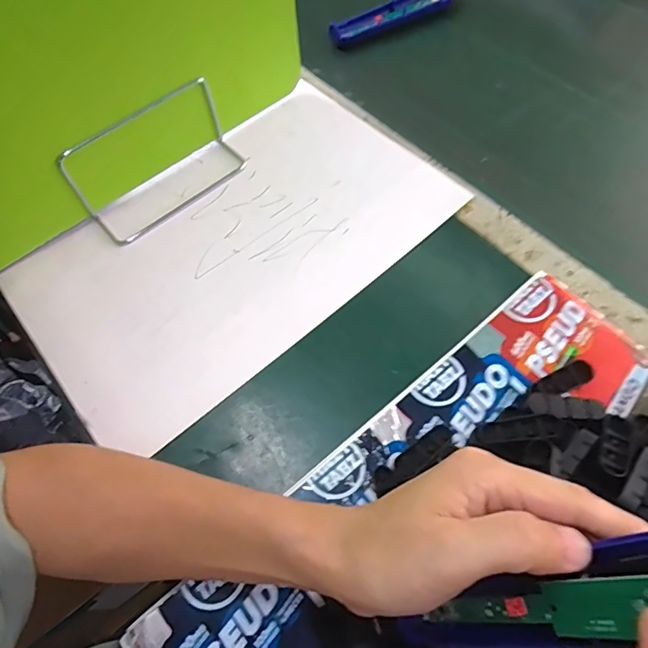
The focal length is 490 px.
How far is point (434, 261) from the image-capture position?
1.360 ft

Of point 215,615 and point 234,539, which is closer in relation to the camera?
point 234,539

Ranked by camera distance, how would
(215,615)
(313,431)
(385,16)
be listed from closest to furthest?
(215,615), (313,431), (385,16)

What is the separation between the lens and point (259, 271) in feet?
1.383

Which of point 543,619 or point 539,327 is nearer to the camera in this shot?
point 543,619

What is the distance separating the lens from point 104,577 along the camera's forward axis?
284mm

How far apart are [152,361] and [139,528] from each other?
0.496 ft

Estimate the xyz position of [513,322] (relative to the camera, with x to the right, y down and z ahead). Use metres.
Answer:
(0.142, -0.002, 0.372)

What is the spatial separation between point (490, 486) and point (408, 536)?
0.137 ft

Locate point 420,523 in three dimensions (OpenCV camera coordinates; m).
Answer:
(0.040, 0.083, 0.211)

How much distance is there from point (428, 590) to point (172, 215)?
37.6 cm

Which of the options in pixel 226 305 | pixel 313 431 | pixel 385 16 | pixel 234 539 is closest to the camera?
pixel 234 539

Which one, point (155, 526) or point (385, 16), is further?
point (385, 16)

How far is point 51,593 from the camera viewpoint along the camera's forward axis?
70.2 cm

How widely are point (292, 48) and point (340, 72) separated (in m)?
0.117

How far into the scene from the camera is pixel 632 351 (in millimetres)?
357

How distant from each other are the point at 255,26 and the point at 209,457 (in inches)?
14.64

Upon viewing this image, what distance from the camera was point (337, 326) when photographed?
393 millimetres

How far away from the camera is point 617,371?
35.2 cm

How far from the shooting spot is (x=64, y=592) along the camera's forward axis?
711 millimetres

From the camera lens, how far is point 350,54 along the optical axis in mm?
574

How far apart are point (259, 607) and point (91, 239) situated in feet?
1.087

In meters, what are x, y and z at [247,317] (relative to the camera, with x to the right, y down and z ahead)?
(-0.063, -0.006, 0.400)
